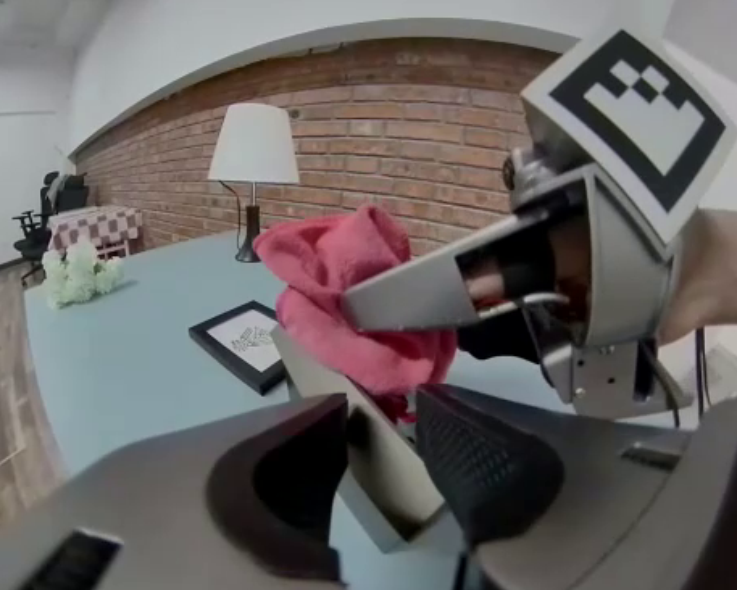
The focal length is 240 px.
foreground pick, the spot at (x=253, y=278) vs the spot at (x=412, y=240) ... the spot at (x=253, y=278)
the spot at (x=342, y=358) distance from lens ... 125 millimeters
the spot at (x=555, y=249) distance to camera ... 76 millimeters
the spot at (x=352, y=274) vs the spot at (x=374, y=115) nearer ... the spot at (x=352, y=274)
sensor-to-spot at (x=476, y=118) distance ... 531 millimeters
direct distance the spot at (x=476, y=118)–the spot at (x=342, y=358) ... 723 millimeters
